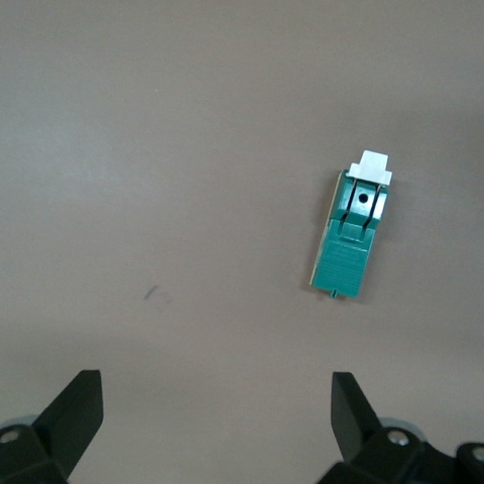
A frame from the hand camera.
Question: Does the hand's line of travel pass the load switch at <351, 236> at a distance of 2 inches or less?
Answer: no

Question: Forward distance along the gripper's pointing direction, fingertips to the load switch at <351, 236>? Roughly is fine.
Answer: Looks like 21 centimetres.

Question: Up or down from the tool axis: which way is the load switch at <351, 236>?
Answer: Move the gripper up.

